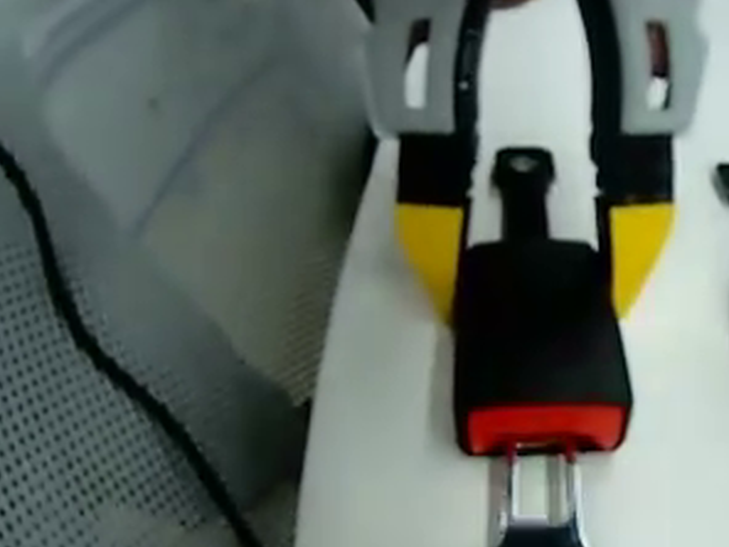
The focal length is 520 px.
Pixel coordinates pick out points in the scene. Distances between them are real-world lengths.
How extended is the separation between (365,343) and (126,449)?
0.091 meters

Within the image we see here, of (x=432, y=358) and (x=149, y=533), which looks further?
(x=432, y=358)

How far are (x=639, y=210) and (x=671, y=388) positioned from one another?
0.061 metres

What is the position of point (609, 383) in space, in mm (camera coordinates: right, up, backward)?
(63, -27, -121)

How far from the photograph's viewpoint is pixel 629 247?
14.1 centimetres

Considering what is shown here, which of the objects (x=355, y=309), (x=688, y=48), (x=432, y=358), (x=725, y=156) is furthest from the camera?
(x=725, y=156)

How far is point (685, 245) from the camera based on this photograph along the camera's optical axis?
18.5 cm

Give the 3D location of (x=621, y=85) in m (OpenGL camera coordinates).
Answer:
(0.063, 0.054, -0.122)

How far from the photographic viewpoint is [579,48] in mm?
331

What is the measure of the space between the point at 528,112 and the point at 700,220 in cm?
11.7

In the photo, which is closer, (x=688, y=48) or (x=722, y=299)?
(x=688, y=48)

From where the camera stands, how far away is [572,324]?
13.7cm

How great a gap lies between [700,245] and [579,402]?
116 millimetres

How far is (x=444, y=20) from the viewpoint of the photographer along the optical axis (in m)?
0.126

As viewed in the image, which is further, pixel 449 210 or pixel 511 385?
pixel 449 210

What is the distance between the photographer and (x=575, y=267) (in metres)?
0.155

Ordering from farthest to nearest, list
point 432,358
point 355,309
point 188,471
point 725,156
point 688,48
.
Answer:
point 725,156 > point 355,309 > point 432,358 > point 188,471 > point 688,48

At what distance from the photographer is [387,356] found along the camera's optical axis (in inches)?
7.13

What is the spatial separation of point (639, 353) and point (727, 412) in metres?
0.037

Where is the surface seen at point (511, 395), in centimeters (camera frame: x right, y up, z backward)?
(3.7, -3.0, -12.5)

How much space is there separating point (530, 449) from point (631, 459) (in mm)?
32

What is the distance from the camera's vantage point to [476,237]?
8.27 inches

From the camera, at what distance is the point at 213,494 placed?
0.514 feet
